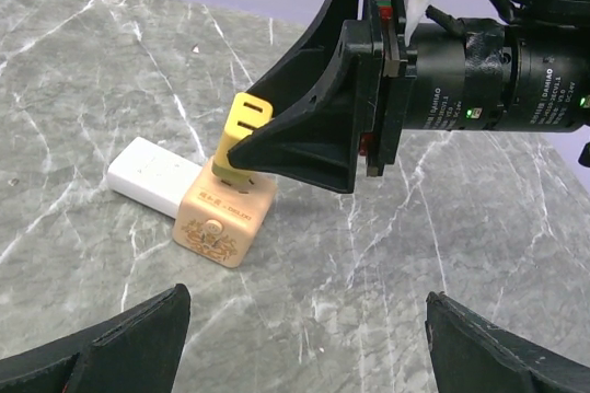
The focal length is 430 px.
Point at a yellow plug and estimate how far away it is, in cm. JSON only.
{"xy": [251, 112], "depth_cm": 27.1}
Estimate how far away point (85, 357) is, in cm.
8.6
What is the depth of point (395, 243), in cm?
44.1
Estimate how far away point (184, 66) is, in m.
0.448
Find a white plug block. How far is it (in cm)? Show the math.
Location: (148, 174)
Edge pixels: (139, 201), (164, 149)
Span in pixels = √((164 - 139)² + (201 - 149)²) = 58 px
Real span ≈ 4.7 cm
Depth = focal length × real span / span in pixels = 430 × 4.7 / 58 = 34.8 cm
